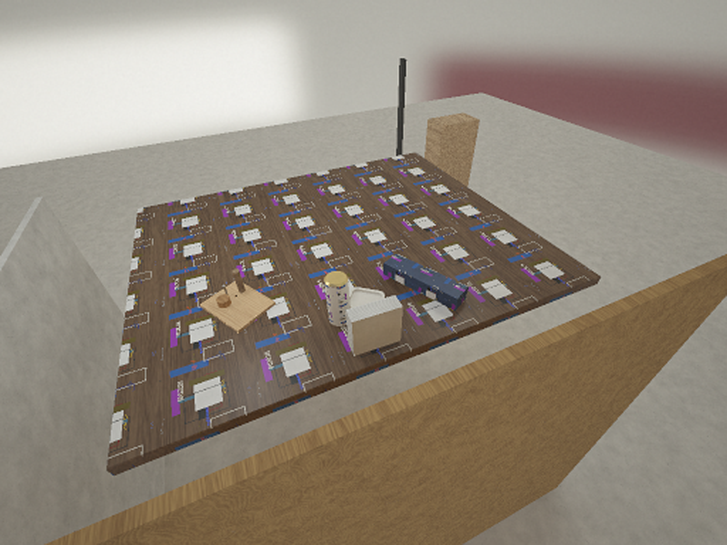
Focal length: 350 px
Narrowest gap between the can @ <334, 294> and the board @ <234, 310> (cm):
14.9
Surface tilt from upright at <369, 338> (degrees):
0
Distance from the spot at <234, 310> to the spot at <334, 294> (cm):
28.2
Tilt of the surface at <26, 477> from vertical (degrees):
0
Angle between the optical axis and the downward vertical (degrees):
50
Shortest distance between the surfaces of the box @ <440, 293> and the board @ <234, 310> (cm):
29.8
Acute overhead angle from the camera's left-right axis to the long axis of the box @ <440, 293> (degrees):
40
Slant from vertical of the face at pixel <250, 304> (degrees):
90
